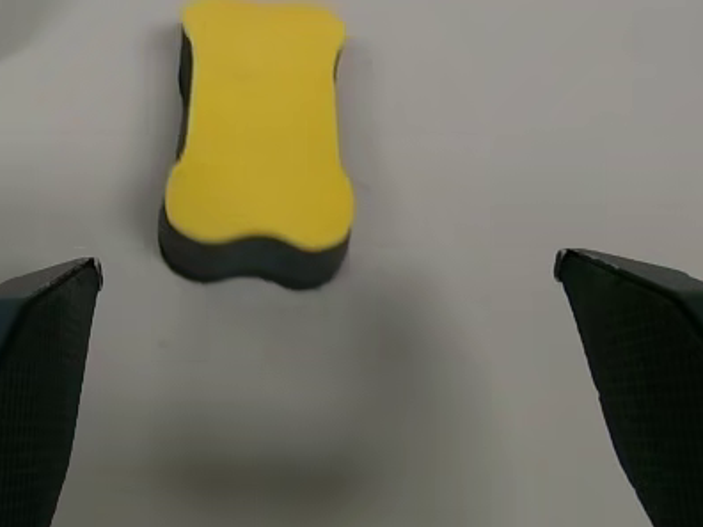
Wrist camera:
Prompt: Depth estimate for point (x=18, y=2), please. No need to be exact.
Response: 5 in.

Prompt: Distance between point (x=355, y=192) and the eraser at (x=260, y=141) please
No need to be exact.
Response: 1 in.

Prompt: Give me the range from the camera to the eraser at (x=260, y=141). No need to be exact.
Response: 5 in.

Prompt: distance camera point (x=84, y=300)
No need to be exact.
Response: 4 in.

